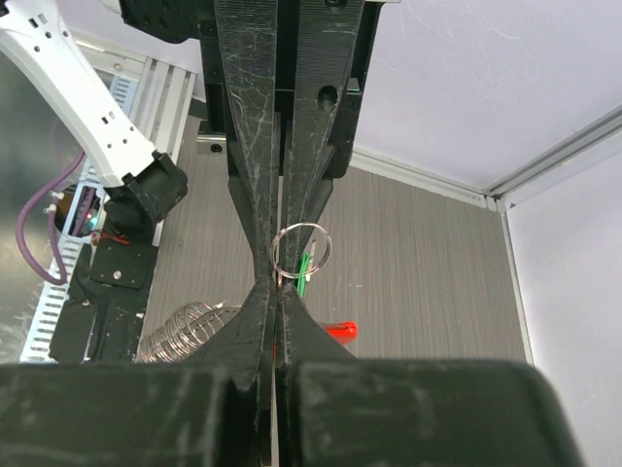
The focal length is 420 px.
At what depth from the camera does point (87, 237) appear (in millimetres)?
555

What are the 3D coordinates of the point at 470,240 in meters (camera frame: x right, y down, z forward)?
(0.327, 0.015, 0.885)

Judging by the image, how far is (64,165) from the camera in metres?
0.579

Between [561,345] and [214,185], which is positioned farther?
[561,345]

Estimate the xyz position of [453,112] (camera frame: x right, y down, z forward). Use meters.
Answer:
(0.265, -0.226, 0.804)

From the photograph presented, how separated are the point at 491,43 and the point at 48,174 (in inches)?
27.10

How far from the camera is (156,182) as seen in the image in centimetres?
48.4

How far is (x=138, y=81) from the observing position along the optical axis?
0.688 meters

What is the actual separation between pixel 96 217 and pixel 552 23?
71.7 cm

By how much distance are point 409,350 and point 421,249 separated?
0.656 ft

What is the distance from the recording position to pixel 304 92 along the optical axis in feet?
0.502

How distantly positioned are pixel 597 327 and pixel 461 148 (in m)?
0.412

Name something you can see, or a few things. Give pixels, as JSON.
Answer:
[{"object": "green-headed key", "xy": [303, 277]}, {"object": "thin wire ring", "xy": [304, 224]}]

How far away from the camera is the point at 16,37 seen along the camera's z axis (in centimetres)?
36.4

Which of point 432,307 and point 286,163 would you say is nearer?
point 286,163

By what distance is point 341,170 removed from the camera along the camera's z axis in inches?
8.50

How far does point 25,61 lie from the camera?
1.240ft

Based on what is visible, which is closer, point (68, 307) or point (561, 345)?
point (68, 307)
